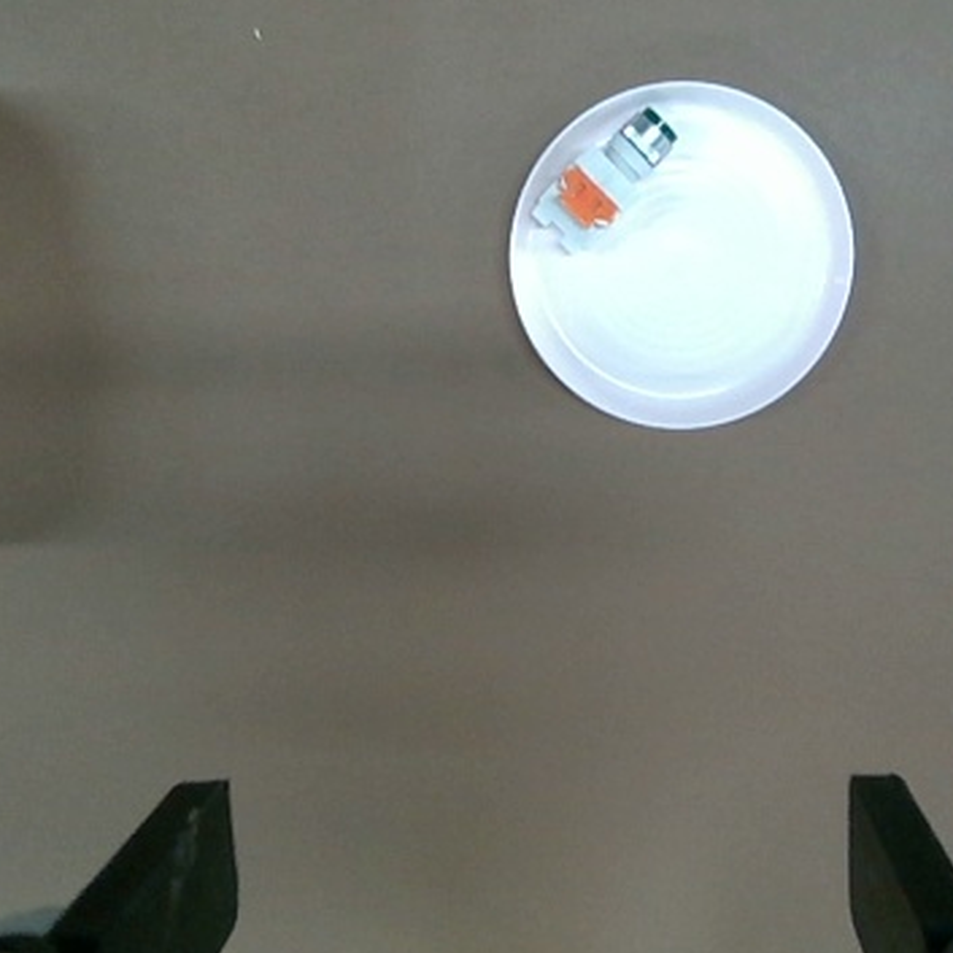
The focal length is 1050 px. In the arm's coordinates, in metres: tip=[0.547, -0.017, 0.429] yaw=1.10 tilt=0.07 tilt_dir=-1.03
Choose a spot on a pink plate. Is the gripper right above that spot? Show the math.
Pink plate: at (714, 306)
Where the gripper would land: (611, 392)
Error right in the picture ≈ 0.058 m
Error up in the picture ≈ 0.046 m
Picture right, in the arm's axes = (cos(yaw), sin(yaw)) = (cos(1.10), sin(1.10)) = (0.454, 0.891)
Picture up, in the arm's axes = (-sin(yaw), cos(yaw)) = (-0.891, 0.454)
Move = error right × picture right + error up × picture up = 0.058 × (0.454, 0.891) + 0.046 × (-0.891, 0.454) = (-0.015, 0.073) m
New position = tip + move = (0.547, -0.017) + (-0.015, 0.073) = (0.532, 0.056) m
Length of the move = √((-0.015)² + 0.073²) = 0.075 m
Lined up (within 0.02 m)? 0.075 ≥ 0.02, so no
